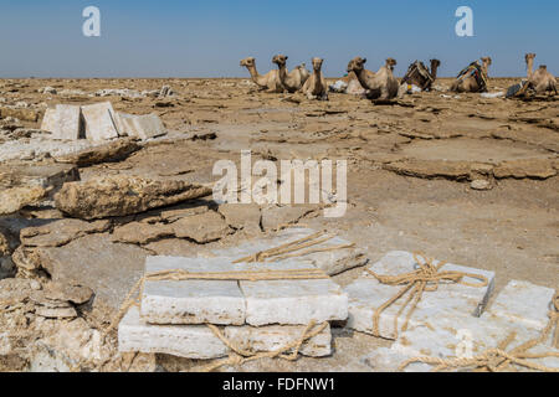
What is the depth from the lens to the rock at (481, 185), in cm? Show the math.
Edges: (469, 184), (492, 185)
Actual span parallel to the image plane ~ 27.5 cm
Span in pixels = sqrt((492 - 469)**2 + (185 - 184)**2) = 23 px
Focal length ~ 450 px
Depth = focal length * actual span / span in pixels = 450 * 27.5 / 23 = 538.0 cm
